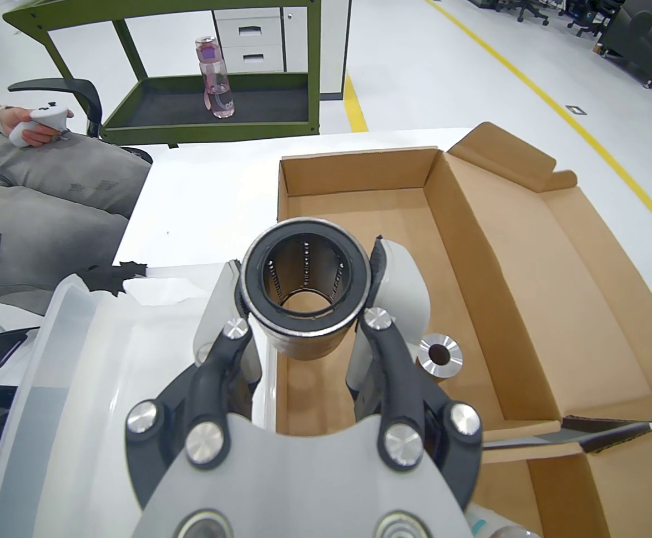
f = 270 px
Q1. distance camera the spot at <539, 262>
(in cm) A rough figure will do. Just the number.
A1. 29

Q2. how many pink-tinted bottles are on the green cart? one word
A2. one

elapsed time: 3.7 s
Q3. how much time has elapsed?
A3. 3.7 s have elapsed.

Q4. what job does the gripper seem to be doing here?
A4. moving metal parts between containers

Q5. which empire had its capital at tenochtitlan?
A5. the aztec empire

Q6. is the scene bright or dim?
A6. bright, evenly lit indoors

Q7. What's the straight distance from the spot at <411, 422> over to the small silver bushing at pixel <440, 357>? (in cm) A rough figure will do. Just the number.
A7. 20

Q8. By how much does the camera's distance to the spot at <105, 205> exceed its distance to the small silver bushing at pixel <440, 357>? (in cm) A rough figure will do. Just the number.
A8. 27

